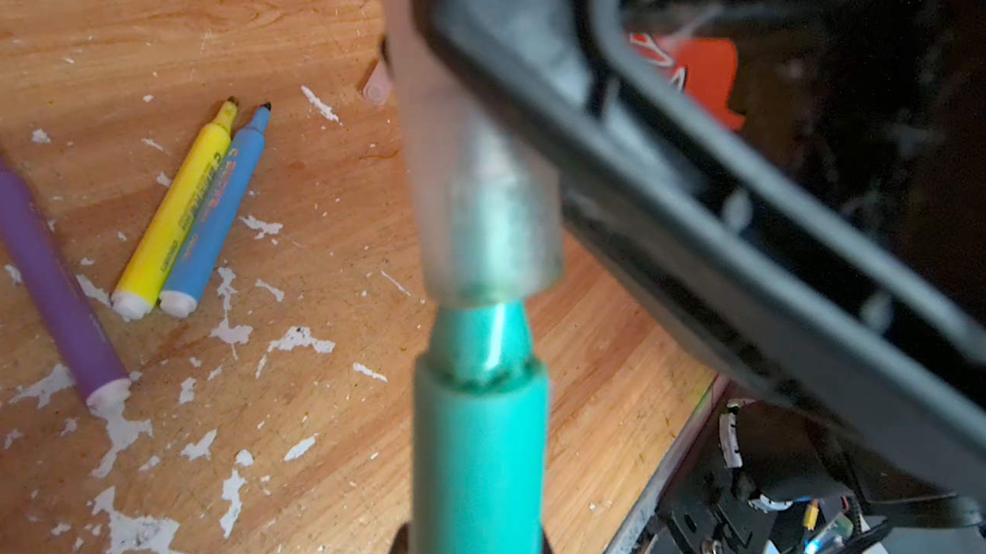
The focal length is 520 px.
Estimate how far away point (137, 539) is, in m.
0.191
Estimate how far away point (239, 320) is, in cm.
24.1
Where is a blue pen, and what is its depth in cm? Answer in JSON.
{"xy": [192, 271], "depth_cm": 22.6}
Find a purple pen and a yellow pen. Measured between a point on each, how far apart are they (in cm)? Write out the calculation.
Purple pen: at (69, 316), depth ≈ 19.8 cm
Yellow pen: at (135, 294), depth ≈ 21.2 cm
Difference across the image ≈ 1.8 cm
Depth difference = 21.2 - 19.8 = 1.4 cm
Total distance = √(difference across the image² + depth difference²) = √(1.8² + 1.4²) = 2.3 cm
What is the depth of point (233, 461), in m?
0.216
